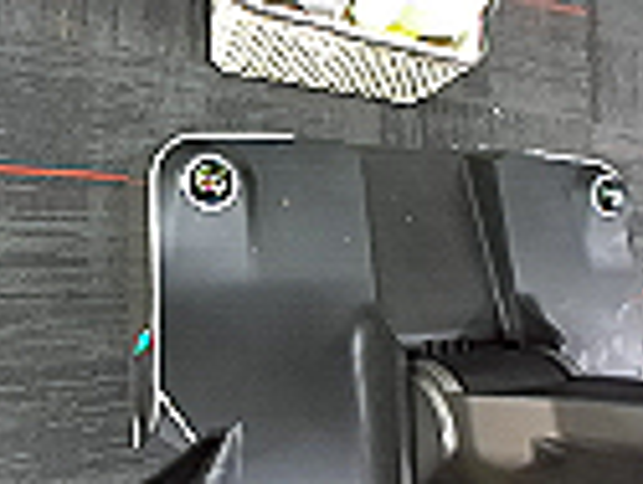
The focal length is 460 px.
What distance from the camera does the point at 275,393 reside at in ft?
1.416

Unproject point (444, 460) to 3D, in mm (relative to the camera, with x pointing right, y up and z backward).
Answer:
(109, -194, -408)

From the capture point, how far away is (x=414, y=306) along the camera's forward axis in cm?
54.0

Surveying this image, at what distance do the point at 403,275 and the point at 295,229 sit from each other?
0.152m

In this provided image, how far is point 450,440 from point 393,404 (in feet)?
0.196

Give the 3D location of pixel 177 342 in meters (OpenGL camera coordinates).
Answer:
(-0.130, -0.091, -0.408)

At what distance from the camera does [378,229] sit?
1.826 feet

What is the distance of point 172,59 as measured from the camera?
0.714 meters

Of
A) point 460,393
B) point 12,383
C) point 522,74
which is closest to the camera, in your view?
point 460,393

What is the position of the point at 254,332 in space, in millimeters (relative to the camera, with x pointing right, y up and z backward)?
(-64, -86, -437)

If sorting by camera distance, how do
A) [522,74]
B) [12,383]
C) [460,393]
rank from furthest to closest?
[522,74] → [12,383] → [460,393]

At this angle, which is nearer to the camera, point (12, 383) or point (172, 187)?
point (172, 187)

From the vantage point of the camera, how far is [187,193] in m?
0.432

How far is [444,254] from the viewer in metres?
0.579

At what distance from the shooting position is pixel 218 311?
42.8 centimetres

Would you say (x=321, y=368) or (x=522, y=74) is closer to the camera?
(x=321, y=368)

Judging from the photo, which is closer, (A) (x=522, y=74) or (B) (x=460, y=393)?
(B) (x=460, y=393)

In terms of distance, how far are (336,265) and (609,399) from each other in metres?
0.270

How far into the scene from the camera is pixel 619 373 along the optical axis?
0.606 m

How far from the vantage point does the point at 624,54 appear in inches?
44.41

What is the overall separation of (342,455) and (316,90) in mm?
598

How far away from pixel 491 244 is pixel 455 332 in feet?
0.420

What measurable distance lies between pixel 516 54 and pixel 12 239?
0.998 meters
